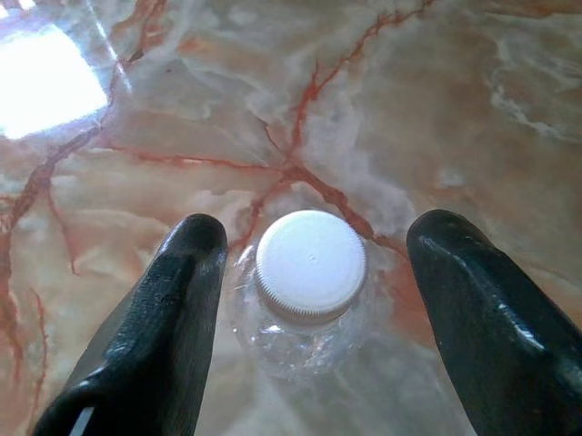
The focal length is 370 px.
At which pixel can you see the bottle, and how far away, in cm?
[300,318], 9.2 cm

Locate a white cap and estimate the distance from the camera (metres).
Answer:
(311, 262), 0.094 metres

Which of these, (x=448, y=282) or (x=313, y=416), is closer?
(x=448, y=282)

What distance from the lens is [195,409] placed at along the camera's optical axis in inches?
3.05

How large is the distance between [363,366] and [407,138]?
0.172m

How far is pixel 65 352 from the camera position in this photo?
0.206 m

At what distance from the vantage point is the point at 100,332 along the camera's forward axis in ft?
0.201

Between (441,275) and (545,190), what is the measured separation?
0.239 m

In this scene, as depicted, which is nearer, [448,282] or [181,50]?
[448,282]

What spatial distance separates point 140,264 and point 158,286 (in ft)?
0.590

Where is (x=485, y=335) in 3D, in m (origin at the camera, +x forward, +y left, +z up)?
(0.067, -0.036, -0.022)

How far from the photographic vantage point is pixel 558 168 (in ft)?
0.908

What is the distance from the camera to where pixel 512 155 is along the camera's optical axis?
11.01 inches

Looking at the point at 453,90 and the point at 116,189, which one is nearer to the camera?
the point at 116,189

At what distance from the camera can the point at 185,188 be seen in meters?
0.257

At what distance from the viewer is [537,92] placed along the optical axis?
1.017 ft

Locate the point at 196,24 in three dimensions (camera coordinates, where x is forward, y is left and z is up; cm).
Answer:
(33.1, 8.8, 17.7)

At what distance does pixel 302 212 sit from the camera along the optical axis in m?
0.102

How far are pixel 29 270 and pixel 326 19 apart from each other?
1.035ft
